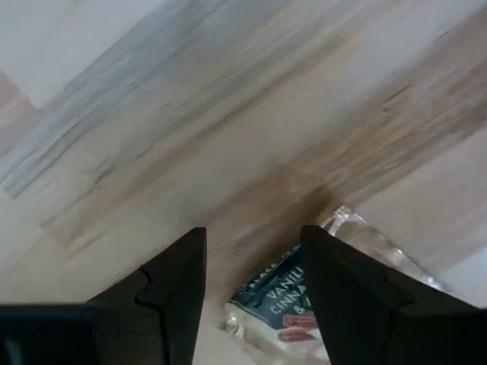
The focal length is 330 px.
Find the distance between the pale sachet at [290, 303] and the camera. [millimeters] 124 mm
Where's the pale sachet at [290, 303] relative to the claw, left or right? right
